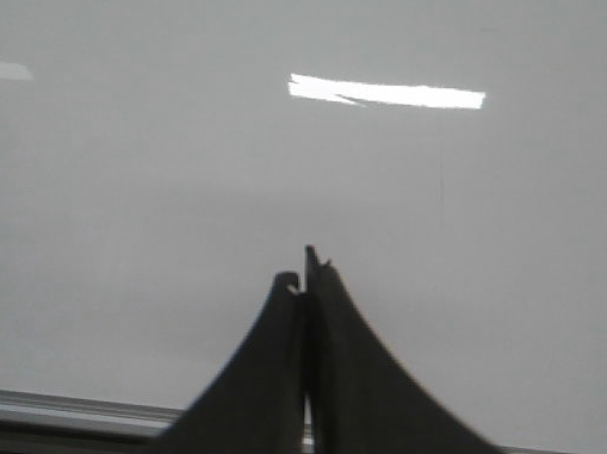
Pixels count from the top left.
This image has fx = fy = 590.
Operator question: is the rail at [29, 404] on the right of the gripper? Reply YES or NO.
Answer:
NO
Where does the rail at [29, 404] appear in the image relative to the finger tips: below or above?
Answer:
In the image, the rail at [29, 404] is below the finger tips.
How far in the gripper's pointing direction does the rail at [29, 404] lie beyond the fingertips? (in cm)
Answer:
Close to 19.4 centimeters.
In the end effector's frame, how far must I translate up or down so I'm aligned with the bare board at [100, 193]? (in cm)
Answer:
You'd move 7.7 centimeters down.
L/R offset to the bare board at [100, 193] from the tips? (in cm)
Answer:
Estimate: 12.4 centimeters left.
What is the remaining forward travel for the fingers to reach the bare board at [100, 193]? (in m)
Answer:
0.228 meters or so.
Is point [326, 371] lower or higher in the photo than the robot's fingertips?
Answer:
In the photo, point [326, 371] appears lower than the robot's fingertips.
